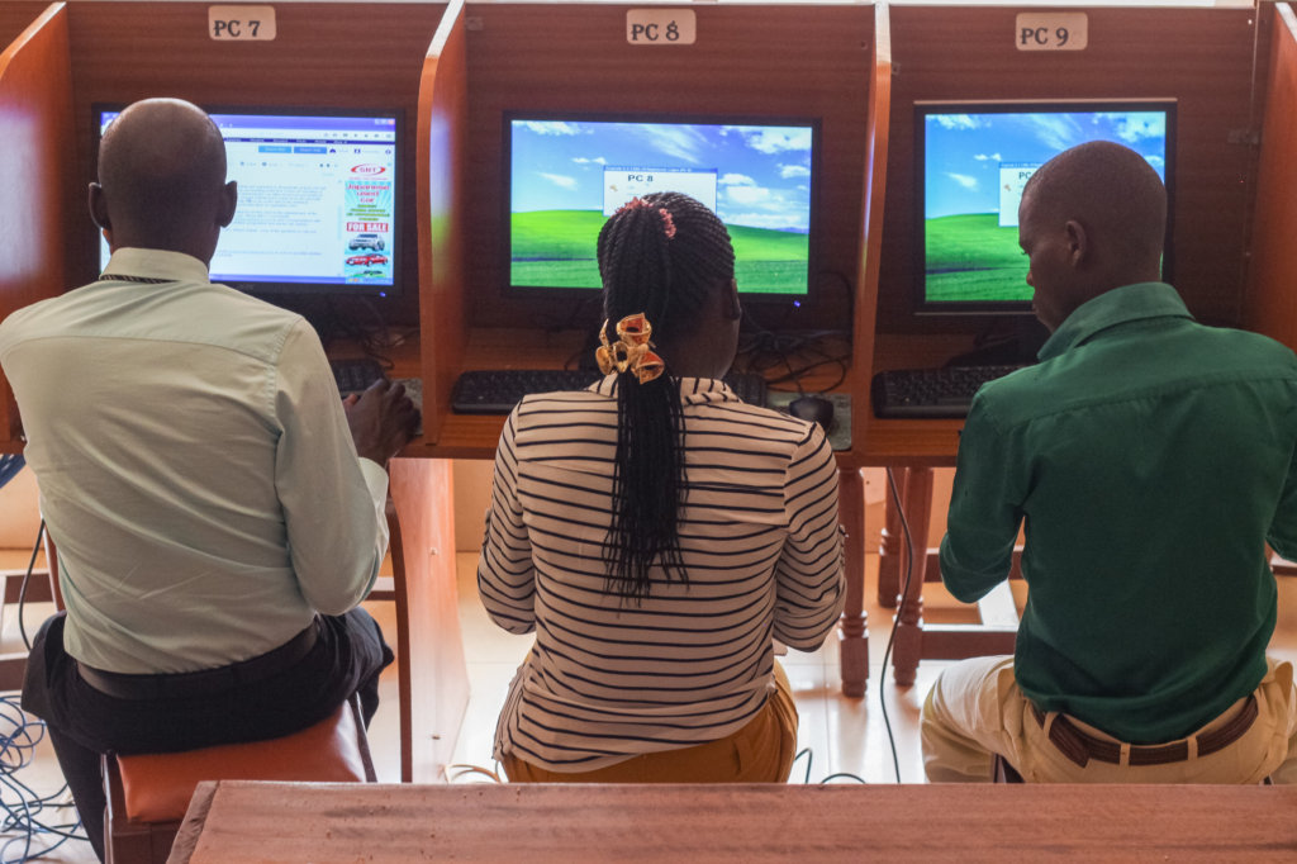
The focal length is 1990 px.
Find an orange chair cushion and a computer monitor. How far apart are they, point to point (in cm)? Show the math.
Orange chair cushion: at (241, 763), depth ≈ 243.5 cm
Computer monitor: at (646, 162), depth ≈ 319.0 cm
Difference across the image ≈ 97.3 cm
Depth difference = 319.0 - 243.5 = 75.5 cm
Straight-line distance = sqrt(difference across the image^2 + depth difference^2) = sqrt(97.3^2 + 75.5^2) = 123.2 cm
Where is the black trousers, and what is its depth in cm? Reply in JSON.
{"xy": [194, 715], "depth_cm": 243.4}
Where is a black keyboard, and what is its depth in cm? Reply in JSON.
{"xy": [549, 381], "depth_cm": 300.6}
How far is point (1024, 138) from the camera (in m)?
3.119
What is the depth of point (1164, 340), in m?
2.255
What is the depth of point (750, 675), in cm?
234.6
